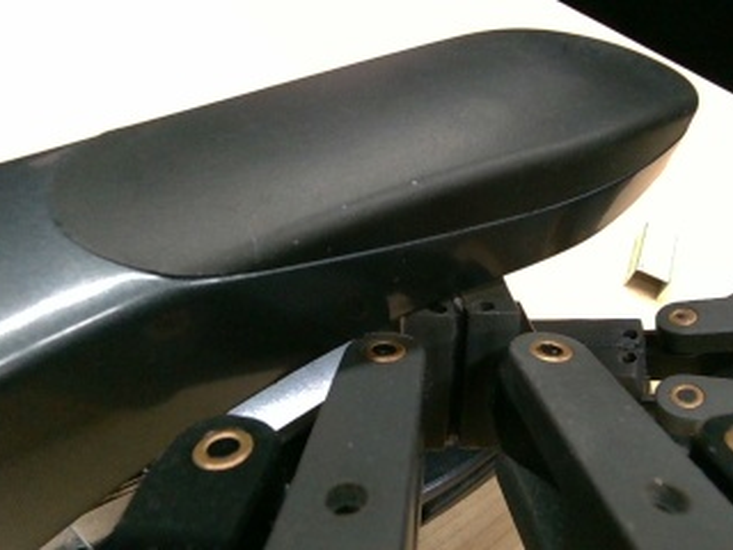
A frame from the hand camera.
Query: The spot at pixel column 674, row 395 — depth in metres?
Result: 0.08 m
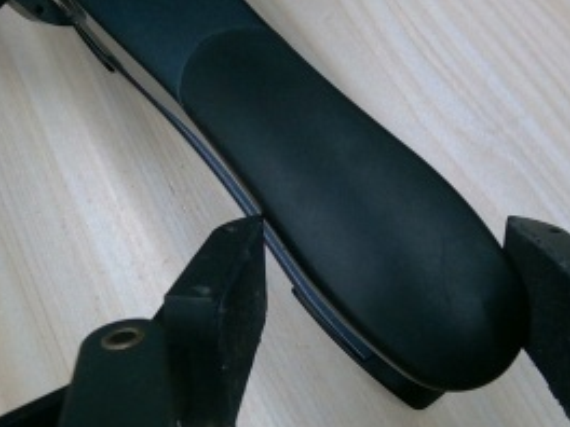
Query: The spot at pixel column 65, row 257 — depth in metres?
Result: 0.20 m
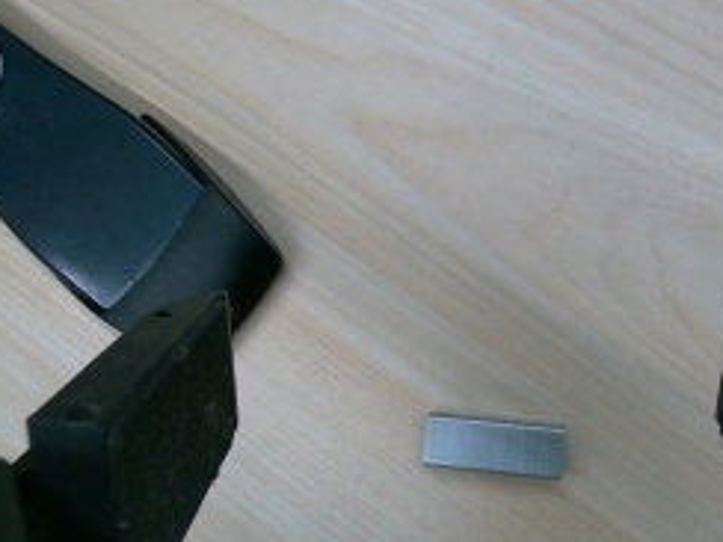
Query: The spot at pixel column 600, row 502 — depth in metres?
Result: 0.16 m
